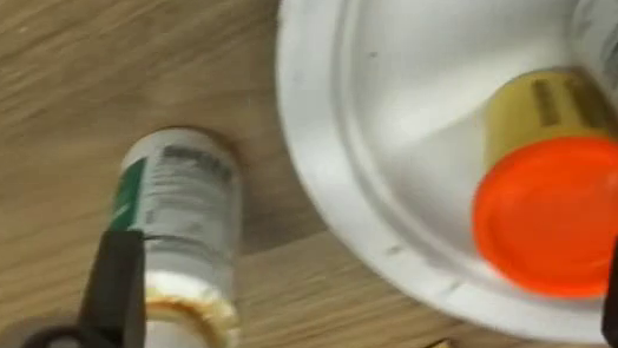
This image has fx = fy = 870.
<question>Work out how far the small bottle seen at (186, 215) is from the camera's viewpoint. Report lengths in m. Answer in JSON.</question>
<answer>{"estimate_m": 0.244}</answer>
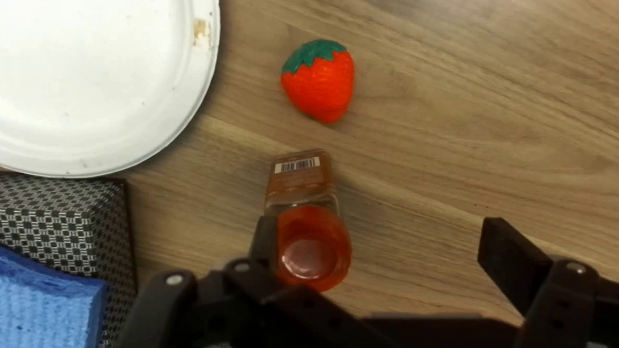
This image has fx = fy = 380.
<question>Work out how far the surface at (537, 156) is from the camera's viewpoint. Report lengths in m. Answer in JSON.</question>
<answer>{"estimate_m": 0.282}</answer>
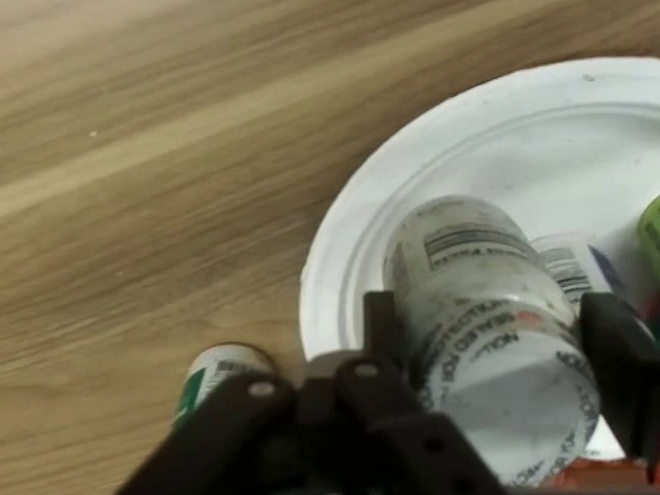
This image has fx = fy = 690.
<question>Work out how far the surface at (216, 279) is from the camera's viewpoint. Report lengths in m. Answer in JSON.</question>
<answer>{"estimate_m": 0.303}</answer>
